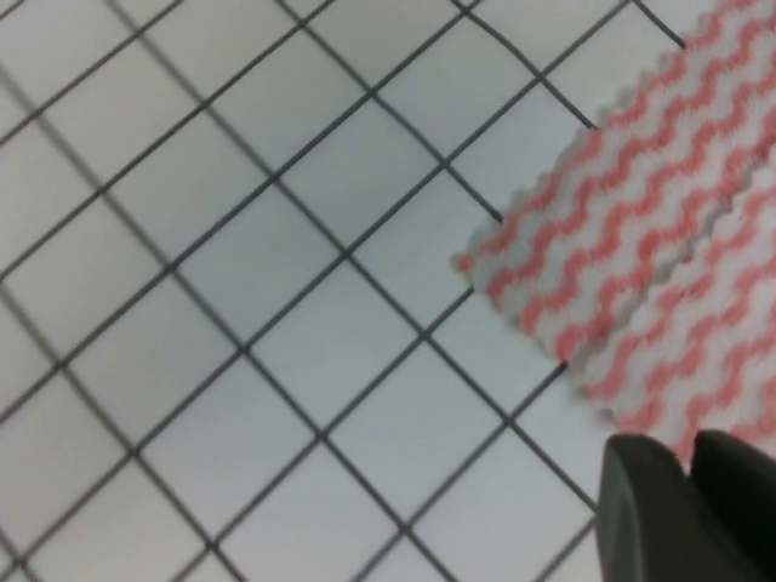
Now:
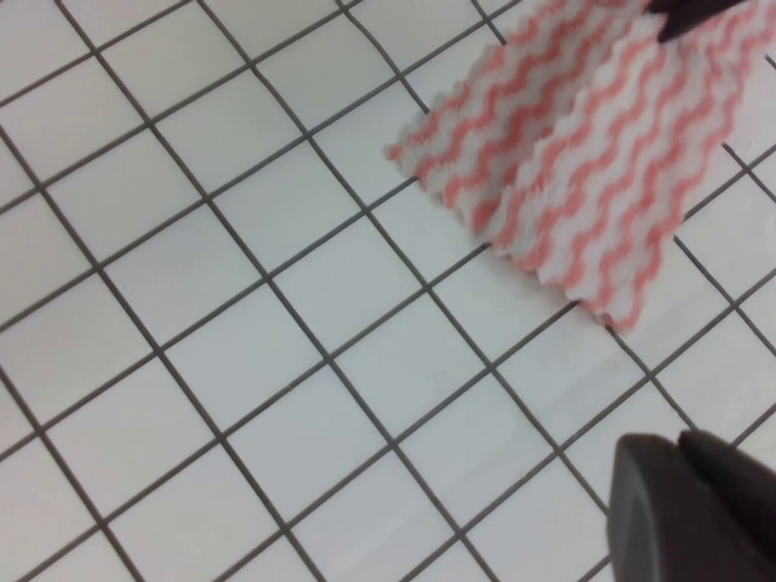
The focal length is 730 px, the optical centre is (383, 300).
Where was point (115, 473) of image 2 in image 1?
out of view
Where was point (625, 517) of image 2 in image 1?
on the gripper
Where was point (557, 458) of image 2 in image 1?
out of view
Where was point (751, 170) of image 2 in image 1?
out of view
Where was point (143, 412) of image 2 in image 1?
out of view
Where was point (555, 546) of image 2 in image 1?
out of view
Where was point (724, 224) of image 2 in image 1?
out of view
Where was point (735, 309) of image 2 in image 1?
out of view
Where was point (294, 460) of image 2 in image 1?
out of view
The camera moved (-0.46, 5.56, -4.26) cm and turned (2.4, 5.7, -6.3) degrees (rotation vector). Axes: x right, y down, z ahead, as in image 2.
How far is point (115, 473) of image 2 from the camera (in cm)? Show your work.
Match in image 1: out of view, so can't triangulate
Depth: about 26.4 cm
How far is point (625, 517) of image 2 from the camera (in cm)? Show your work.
Match in image 1: it moves with the camera, so can't triangulate
Depth: about 10.5 cm
